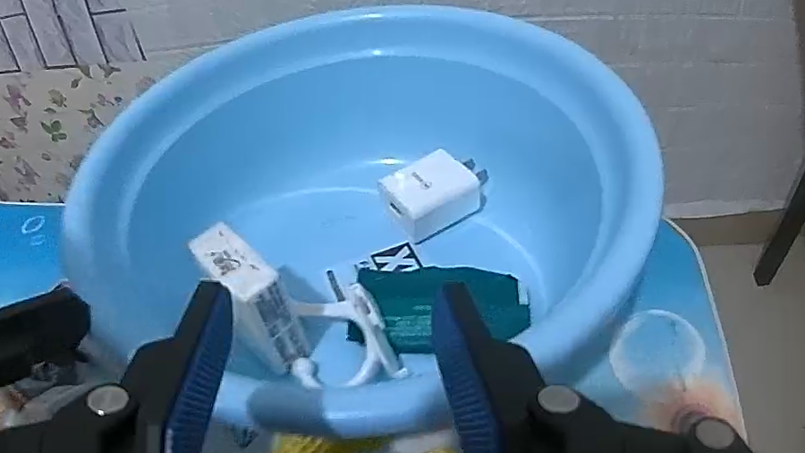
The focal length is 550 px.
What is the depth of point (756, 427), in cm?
56.2
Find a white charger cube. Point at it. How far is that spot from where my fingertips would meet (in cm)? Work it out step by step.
Where the fingertips would meet: at (336, 302), depth ≈ 12.9 cm
White charger cube: at (435, 191), depth ≈ 28.6 cm
Forward = object depth - fingertip depth = 28.6 - 12.9 = 15.7 cm
Right of the fingertips ≈ 5.3 cm
Down from the fingertips ≈ -1.5 cm
Straight-line distance = √(forward² + right² + down²) = √(15.7² + 5.3² + (-1.5)²) = 16.6 cm
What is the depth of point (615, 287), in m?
0.14
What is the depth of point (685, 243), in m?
0.25
